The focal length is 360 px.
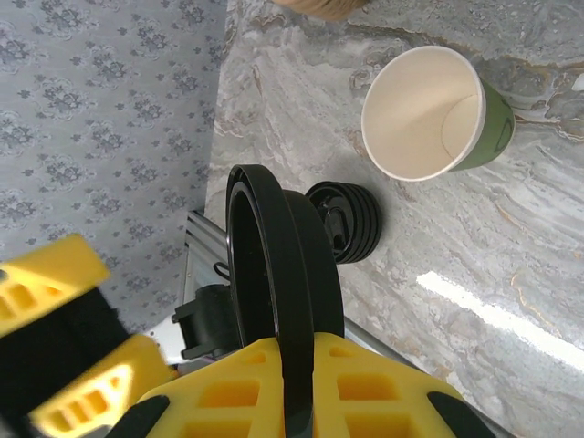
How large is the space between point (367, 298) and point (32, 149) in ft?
1.757

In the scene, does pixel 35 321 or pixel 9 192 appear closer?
pixel 35 321

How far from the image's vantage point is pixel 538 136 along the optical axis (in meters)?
0.279

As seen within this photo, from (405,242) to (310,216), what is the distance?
0.948 feet

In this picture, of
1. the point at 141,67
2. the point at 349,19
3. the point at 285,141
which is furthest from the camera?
the point at 141,67

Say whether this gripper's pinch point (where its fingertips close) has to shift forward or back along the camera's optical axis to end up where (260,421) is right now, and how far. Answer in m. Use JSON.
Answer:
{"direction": "back", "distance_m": 0.037}

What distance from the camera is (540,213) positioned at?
28.2cm

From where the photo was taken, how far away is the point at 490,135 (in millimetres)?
237

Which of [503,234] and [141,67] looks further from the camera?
[141,67]

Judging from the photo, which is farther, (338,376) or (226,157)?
(226,157)

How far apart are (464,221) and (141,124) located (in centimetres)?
54.9

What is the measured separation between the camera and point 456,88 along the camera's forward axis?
291 mm

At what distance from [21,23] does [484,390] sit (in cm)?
70.8

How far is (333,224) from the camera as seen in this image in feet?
1.304

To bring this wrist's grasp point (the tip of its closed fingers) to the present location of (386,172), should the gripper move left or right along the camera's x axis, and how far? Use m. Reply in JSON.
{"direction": "right", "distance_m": 0.066}

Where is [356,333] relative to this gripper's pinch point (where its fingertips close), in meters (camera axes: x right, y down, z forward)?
(0.076, 0.104, 0.341)

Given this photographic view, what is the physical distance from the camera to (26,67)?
0.499m

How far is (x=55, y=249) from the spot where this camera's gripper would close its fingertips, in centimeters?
12.0

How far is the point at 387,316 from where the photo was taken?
15.70 inches

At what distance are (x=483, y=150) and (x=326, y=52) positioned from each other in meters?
0.264

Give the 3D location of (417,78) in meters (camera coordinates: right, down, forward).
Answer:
(0.094, -0.106, 0.268)

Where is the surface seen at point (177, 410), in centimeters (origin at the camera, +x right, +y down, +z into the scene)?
(-1.9, 3.2, 5.9)

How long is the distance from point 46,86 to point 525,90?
60.7cm

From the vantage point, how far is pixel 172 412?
0.059 meters

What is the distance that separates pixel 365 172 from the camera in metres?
0.406

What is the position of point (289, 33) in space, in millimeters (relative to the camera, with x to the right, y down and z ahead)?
(-5, -253, 481)

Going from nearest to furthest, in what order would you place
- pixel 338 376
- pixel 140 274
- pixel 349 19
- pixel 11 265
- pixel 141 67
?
1. pixel 338 376
2. pixel 11 265
3. pixel 349 19
4. pixel 141 67
5. pixel 140 274
